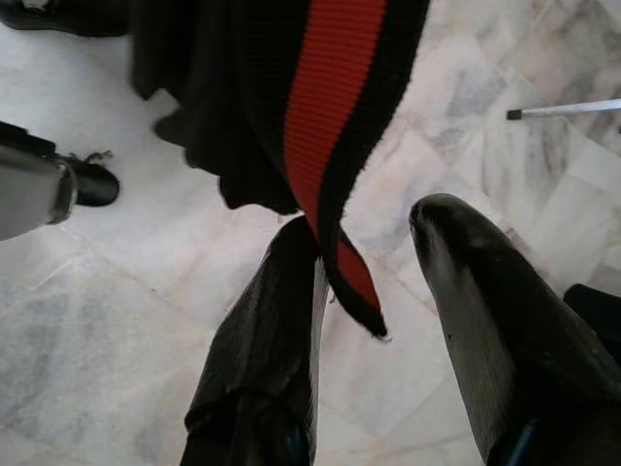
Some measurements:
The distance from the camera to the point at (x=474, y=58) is 90.5 centimetres.
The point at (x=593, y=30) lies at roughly 102.1 centimetres from the camera.
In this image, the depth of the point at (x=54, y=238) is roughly 63.2 centimetres.
